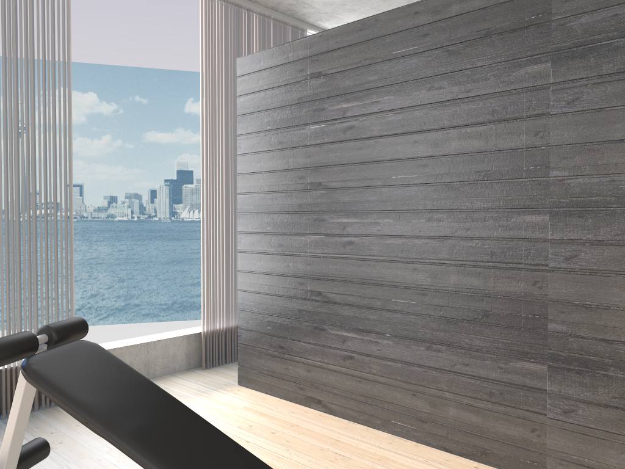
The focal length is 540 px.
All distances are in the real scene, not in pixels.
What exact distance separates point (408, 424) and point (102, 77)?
31812 mm

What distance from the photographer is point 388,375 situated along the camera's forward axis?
109 inches

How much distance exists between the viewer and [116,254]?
30.9 meters

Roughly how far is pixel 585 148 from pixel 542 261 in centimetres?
48

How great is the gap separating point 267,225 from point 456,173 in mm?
1298

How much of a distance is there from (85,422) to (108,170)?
31350 millimetres

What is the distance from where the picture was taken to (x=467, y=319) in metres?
2.46

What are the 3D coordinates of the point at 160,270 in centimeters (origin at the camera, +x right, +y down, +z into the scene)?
(-889, 212, 3161)

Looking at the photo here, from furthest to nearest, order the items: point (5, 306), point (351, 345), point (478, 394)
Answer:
1. point (5, 306)
2. point (351, 345)
3. point (478, 394)

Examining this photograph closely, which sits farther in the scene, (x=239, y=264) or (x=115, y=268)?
(x=115, y=268)

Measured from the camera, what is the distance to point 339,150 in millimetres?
2951

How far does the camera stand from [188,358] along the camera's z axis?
3933 mm

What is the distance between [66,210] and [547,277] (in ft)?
8.63

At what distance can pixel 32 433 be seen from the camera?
9.08 feet

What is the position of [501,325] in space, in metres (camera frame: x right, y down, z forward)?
(0.82, 0.40, 2.36)

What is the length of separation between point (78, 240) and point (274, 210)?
2983 centimetres

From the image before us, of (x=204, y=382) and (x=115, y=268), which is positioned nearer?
(x=204, y=382)

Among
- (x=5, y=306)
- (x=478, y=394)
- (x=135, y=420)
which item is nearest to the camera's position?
(x=135, y=420)

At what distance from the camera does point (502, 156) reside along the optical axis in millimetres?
2334

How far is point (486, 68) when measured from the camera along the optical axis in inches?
93.5

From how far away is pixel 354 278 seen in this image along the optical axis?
2900 millimetres

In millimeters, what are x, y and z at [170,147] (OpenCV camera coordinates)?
(-8277, -5073, 31572)

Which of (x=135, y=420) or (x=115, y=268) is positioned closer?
(x=135, y=420)
